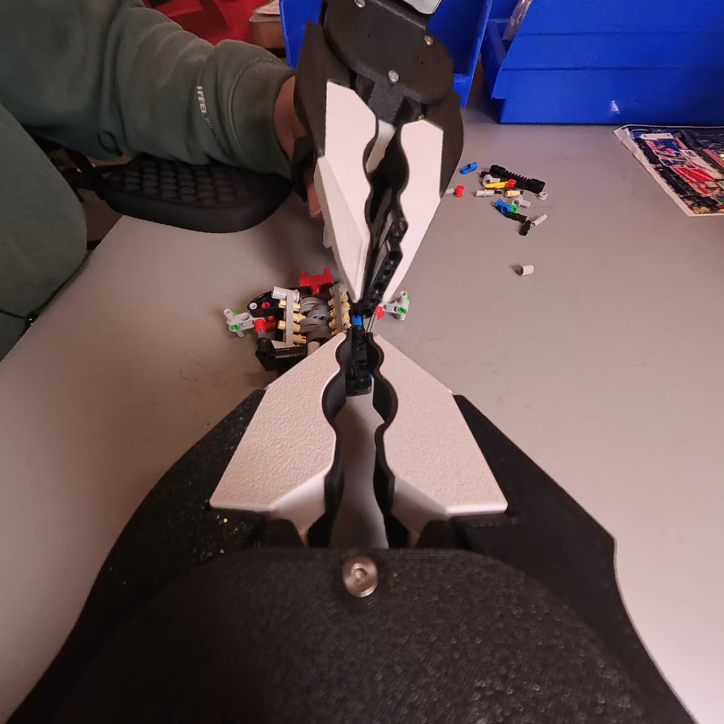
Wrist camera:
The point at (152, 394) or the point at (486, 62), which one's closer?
the point at (152, 394)

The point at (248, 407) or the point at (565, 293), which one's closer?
the point at (248, 407)

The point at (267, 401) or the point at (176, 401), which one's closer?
the point at (267, 401)

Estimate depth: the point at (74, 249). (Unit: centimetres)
24.8 cm

